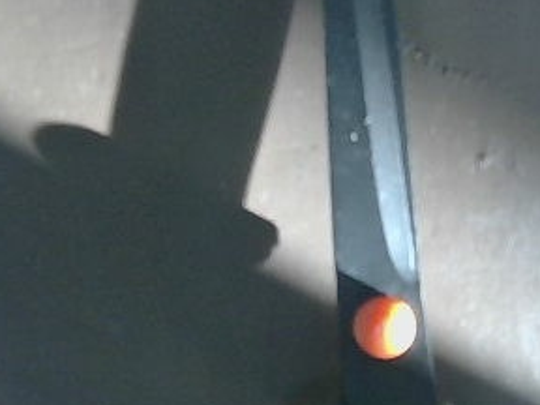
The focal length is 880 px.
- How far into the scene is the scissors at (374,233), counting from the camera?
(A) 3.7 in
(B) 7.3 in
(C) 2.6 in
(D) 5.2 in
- D
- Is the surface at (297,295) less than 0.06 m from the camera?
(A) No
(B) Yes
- A
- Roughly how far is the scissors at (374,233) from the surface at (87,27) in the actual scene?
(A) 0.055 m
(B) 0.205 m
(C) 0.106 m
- A
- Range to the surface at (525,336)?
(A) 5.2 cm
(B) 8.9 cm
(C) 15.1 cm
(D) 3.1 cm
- C
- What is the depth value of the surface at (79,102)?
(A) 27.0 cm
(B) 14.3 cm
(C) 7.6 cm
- B
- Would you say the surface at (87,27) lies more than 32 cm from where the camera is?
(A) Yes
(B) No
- B
